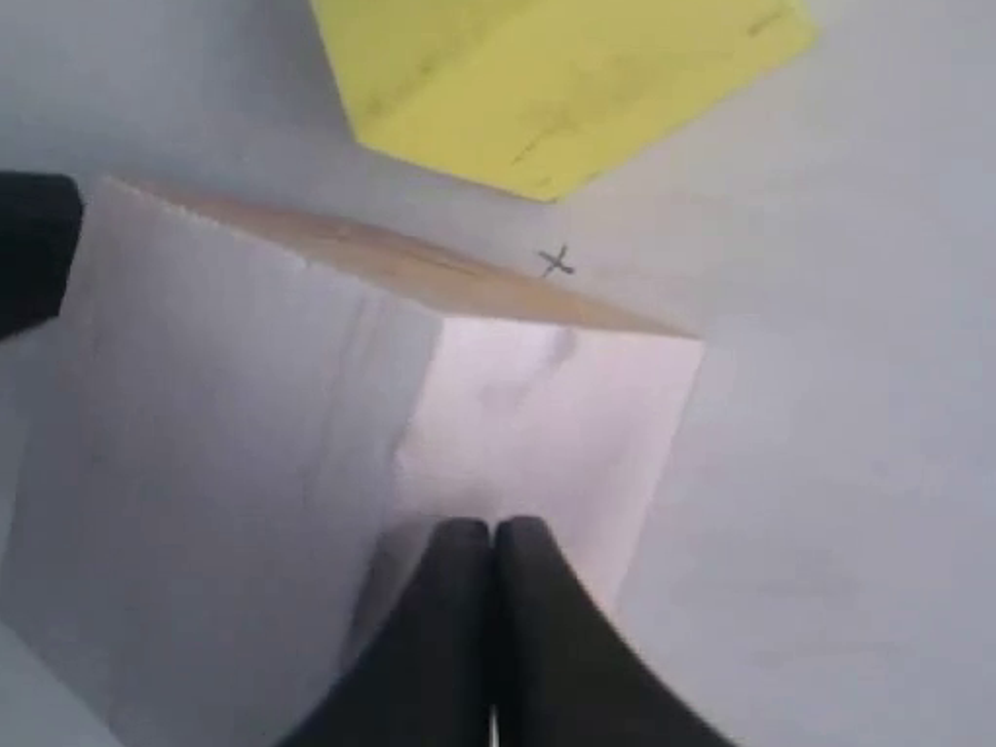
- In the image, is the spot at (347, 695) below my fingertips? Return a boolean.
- true
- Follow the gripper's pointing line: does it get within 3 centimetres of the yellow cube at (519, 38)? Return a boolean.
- false
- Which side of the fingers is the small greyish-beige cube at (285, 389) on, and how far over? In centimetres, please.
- left: 2.7 centimetres
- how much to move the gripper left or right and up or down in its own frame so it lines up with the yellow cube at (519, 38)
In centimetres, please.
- right: 0.5 centimetres, up: 6.4 centimetres
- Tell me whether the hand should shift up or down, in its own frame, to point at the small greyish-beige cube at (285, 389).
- up
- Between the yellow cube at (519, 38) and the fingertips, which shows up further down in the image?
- the fingertips
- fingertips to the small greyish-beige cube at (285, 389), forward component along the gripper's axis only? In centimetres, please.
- 1.7 centimetres
